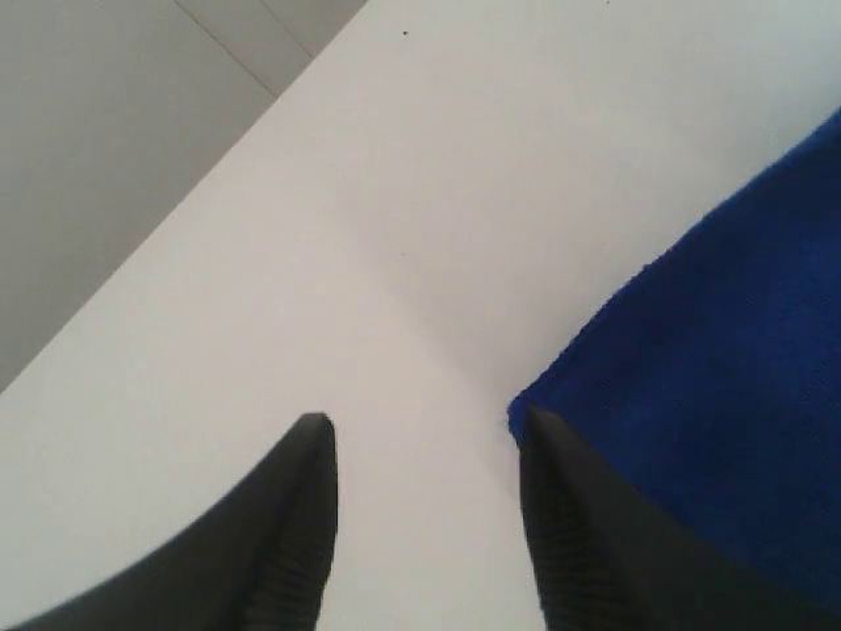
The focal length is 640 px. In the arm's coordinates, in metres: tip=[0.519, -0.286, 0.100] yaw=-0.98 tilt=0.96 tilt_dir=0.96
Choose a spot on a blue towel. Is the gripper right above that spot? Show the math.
Blue towel: pixel (699, 381)
Where the gripper would land: (557, 527)
Error right in the picture ~ 0.044 m
Error up in the picture ~ 0.034 m
Picture right, in the arm's axes = (cos(yaw), sin(yaw)) = (cos(-0.98), sin(-0.98)) = (0.557, -0.830)
Picture up, in the arm's axes = (-sin(yaw), cos(yaw)) = (0.830, 0.557)
Move = error right * picture right + error up * picture up = 0.044 * (0.557, -0.830) + 0.034 * (0.830, 0.557) = (0.053, -0.018) m
Goal = tip + move = (0.519, -0.286) + (0.053, -0.018) = (0.572, -0.304) m
Length of the move = sqrt(0.053**2 + (-0.018)**2) = 0.056 m
Lined up (within 0.02 m)? 0.056 >= 0.02, so no
